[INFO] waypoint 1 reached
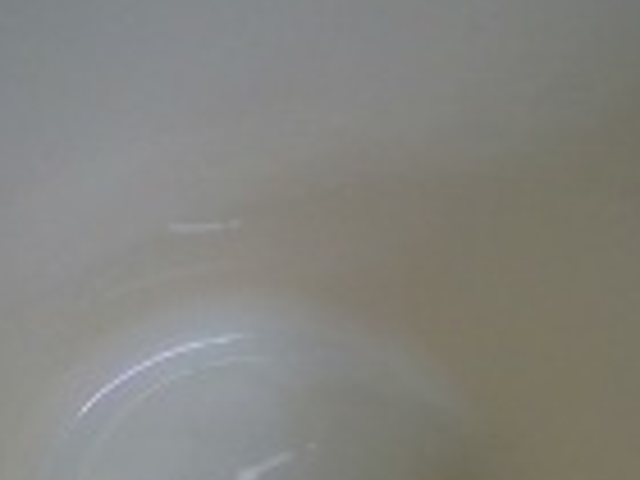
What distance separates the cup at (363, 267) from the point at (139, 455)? 36mm
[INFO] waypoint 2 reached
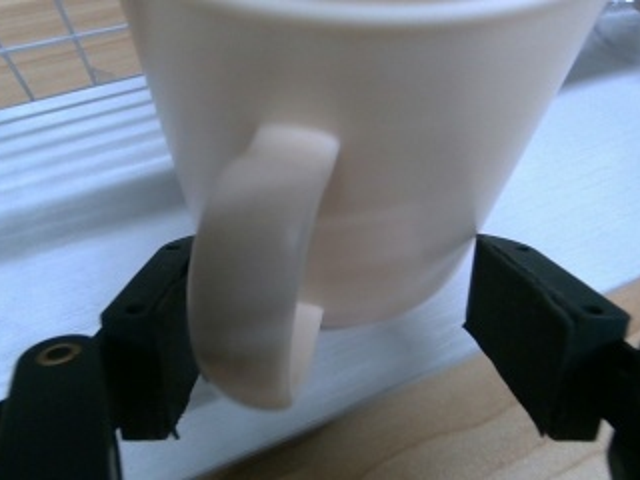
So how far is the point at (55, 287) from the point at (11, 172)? 53mm
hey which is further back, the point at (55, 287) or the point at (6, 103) the point at (6, 103)
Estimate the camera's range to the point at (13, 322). 120mm
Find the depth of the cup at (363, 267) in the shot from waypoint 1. 127mm
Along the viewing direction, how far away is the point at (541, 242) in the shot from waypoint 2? 141mm
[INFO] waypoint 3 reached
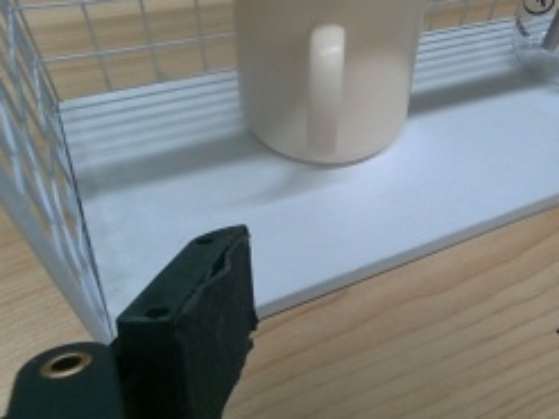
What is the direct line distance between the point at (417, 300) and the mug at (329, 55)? 109mm
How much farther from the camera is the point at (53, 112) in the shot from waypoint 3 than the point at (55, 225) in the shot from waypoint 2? 134mm
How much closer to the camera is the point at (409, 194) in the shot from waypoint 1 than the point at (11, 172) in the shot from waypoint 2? 29mm
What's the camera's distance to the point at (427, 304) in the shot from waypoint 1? 126mm
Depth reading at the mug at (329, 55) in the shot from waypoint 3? 166mm
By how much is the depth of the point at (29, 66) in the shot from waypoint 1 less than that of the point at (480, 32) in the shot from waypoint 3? 230mm
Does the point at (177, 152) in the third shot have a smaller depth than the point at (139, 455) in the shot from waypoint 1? no
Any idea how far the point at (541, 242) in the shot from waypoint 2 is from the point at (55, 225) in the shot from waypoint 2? 157mm
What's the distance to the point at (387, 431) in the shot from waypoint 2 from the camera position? 124mm
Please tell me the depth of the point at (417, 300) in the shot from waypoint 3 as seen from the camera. 207mm
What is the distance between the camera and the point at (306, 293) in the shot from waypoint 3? 197mm
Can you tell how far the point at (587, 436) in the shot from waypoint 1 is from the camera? 106mm
